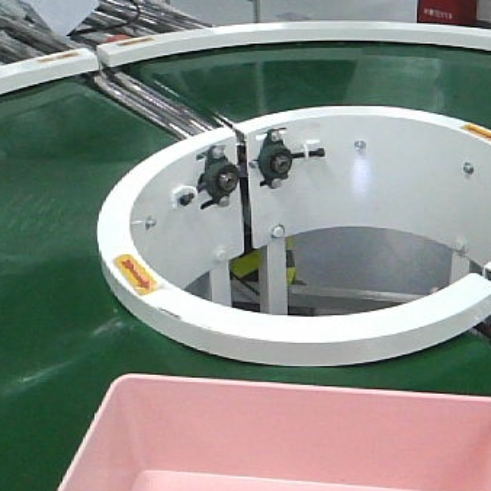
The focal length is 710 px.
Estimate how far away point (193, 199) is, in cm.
111.0
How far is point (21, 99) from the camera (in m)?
1.425
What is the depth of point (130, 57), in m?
1.573
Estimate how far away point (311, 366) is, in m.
0.728
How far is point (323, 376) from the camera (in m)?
0.723
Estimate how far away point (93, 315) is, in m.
0.833
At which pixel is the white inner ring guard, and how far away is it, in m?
(472, 191), 1.189 m
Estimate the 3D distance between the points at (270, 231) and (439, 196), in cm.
30.6
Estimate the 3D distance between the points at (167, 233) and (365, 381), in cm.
47.3
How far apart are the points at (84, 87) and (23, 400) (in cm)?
96.1
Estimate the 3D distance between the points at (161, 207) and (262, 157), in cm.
21.0
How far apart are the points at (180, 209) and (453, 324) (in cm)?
51.5
